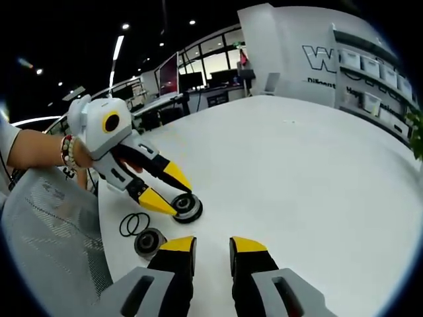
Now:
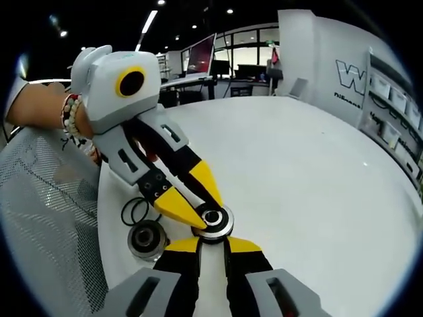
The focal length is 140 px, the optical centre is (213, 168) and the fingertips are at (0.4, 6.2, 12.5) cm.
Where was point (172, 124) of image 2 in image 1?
[146, 142]
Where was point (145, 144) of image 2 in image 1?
[130, 160]
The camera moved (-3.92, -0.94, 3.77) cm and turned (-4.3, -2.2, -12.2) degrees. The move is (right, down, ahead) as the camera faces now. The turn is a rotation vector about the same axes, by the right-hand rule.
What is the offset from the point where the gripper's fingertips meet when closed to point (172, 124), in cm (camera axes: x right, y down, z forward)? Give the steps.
Same point in image 1: (146, 142)
Lens distortion: too large to triangulate
Depth by eye ≈ 13.7 cm
Right of the camera ≈ -4.3 cm
Down from the camera ≈ -4.6 cm
Offset = (right, down, depth) - fingertips = (-4.3, -4.6, 13.7) - (0.4, 6.2, 12.5) = (-4.7, -10.8, 1.2) cm
Between the fingers? no
